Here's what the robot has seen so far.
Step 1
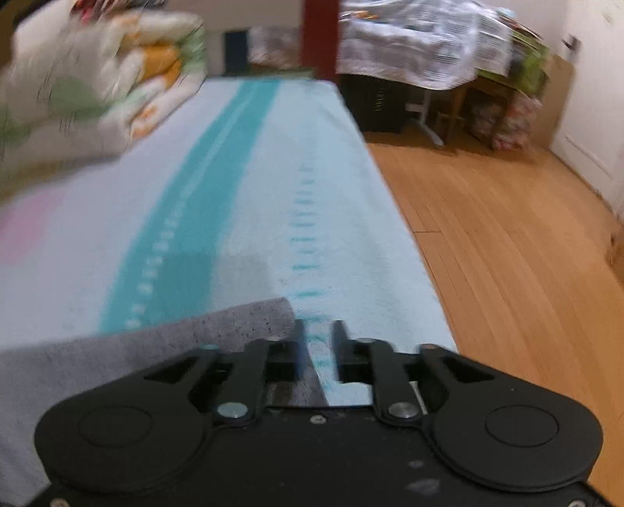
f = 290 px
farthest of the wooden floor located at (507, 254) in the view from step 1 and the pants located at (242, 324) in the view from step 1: the wooden floor
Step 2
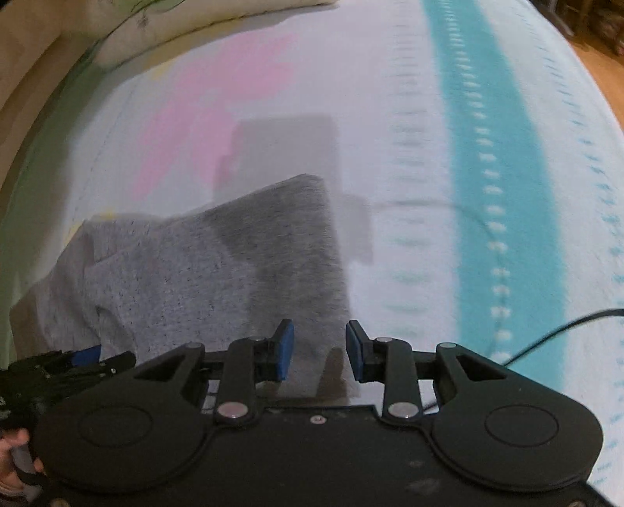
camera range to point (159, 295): 0.197 metres
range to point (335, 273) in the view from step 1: 0.216 metres
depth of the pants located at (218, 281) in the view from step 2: 0.192 metres
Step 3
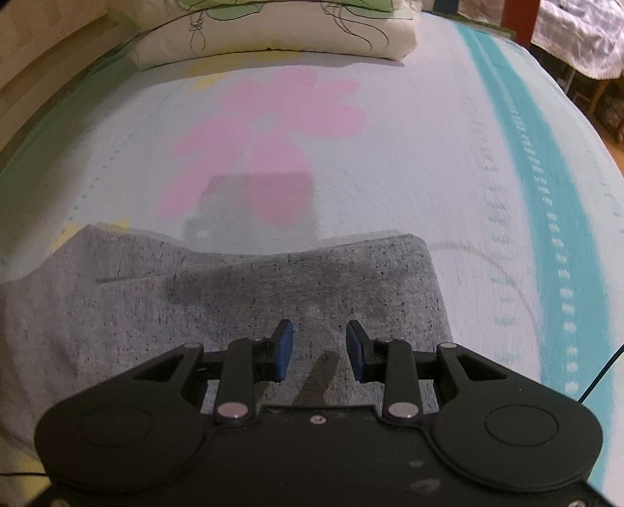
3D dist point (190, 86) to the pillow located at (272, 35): 0.170 metres
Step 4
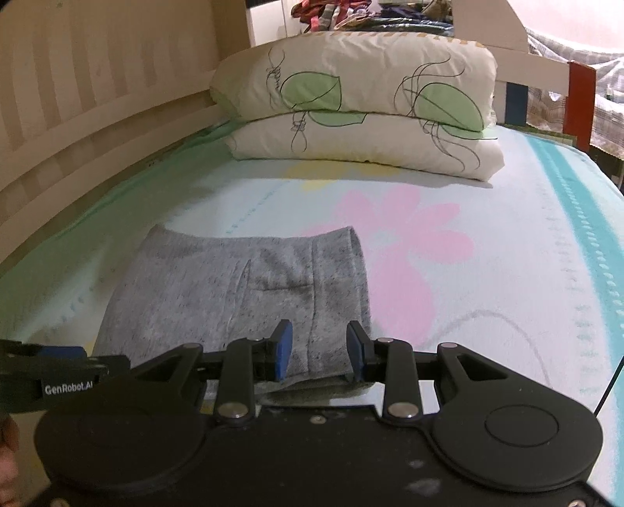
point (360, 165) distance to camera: 0.539 metres
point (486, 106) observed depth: 0.372 metres
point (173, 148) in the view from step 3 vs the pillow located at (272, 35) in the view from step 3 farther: the pillow located at (272, 35) in the view from step 3
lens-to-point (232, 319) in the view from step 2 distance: 0.188 metres
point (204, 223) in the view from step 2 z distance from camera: 0.196 metres
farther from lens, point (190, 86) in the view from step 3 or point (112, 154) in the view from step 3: point (190, 86) in the view from step 3
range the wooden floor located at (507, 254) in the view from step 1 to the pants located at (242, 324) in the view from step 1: 1.057 metres
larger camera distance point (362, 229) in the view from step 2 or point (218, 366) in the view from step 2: point (362, 229) in the view from step 2
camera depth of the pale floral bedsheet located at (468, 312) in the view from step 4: 0.248 metres
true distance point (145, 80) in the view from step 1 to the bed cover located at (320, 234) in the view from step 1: 0.607 metres
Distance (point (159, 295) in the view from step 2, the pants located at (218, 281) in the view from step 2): 0.055 metres
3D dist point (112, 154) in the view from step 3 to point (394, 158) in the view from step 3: 0.360 metres
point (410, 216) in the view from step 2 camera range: 0.221 metres
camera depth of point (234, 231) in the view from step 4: 0.397 metres
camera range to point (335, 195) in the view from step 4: 0.450 metres
